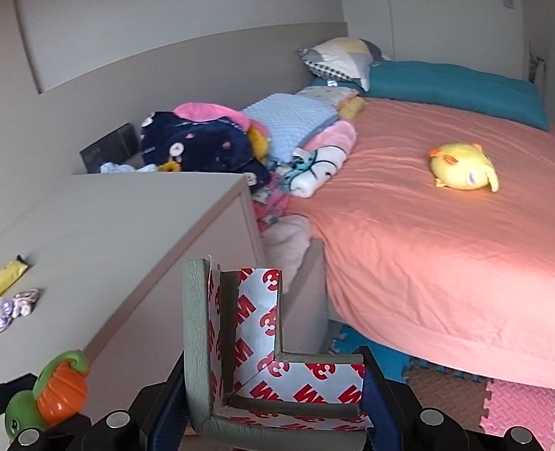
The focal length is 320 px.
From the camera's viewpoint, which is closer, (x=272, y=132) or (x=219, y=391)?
(x=219, y=391)

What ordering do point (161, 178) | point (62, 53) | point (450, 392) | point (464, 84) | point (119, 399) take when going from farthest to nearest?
point (464, 84)
point (450, 392)
point (62, 53)
point (161, 178)
point (119, 399)

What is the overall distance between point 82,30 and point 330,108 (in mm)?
876

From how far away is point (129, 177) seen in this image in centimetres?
52.9

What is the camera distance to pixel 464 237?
68.2 cm

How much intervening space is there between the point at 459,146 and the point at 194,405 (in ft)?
3.30

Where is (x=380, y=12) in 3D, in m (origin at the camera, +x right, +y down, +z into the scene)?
(0.856, -1.847, 2.215)

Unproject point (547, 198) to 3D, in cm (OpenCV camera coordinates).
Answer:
(85.3, -12.7, 76.2)

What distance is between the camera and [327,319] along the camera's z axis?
3.169ft

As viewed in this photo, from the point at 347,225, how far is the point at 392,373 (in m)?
0.51

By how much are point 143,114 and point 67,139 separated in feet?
0.82

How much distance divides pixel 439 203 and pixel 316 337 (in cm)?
51.5

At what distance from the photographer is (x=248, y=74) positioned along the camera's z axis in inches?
49.59

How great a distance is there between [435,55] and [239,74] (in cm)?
200.1

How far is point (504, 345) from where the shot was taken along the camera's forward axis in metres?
0.68

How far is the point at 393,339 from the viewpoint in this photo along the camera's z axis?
859mm

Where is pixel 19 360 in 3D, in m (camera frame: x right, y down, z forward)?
(-0.260, 0.122, 0.224)

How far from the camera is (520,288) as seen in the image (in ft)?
1.96

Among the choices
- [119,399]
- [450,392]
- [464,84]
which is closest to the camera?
[119,399]

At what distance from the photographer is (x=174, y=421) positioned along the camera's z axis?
0.241 ft

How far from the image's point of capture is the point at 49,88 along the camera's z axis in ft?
1.81

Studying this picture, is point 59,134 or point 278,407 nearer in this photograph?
point 278,407

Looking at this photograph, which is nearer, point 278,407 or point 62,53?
point 278,407
